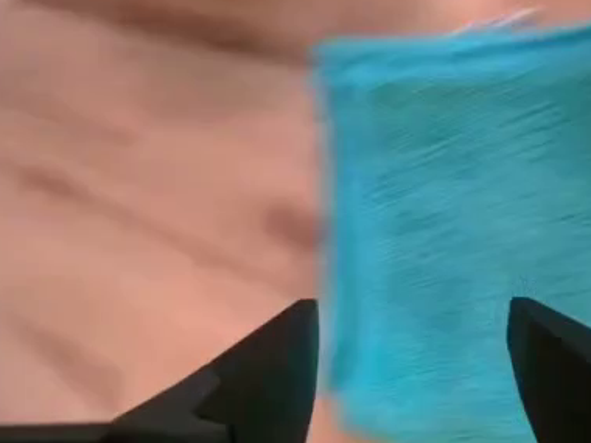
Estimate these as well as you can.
Input: Give the depth of the spot at (358, 355) relative to the camera.
1: 9.9 centimeters
2: 21.0 centimeters
Output: 2: 21.0 centimeters
Input: Give the depth of the spot at (361, 275) relative to the camera.
1: 118.4 centimeters
2: 20.6 centimeters
3: 66.1 centimeters
4: 36.9 centimeters
Output: 2: 20.6 centimeters
Input: Give the depth of the spot at (587, 212) relative to the camera.
1: 15.6 centimeters
2: 23.3 centimeters
3: 10.4 centimeters
4: 7.0 centimeters
Output: 1: 15.6 centimeters
Input: Give the depth of the spot at (218, 157) relative to the camera.
1: 11.5 centimeters
2: 24.5 centimeters
Output: 2: 24.5 centimeters
Input: Give the depth of the spot at (209, 80) relative to the camera.
1: 47.3 centimeters
2: 24.5 centimeters
Output: 2: 24.5 centimeters
Input: Give the depth of the spot at (588, 83) relative to the camera.
1: 9.4 centimeters
2: 3.5 centimeters
3: 15.3 centimeters
4: 5.7 centimeters
Output: 3: 15.3 centimeters
Input: what is distance between the spot at (507, 89) and the spot at (588, 83)
1: 1.5 centimeters
2: 0.9 centimeters
3: 2.6 centimeters
Output: 3: 2.6 centimeters
Input: How far does the camera sit from the spot at (507, 89)?
1: 10.1 centimeters
2: 16.8 centimeters
Output: 2: 16.8 centimeters
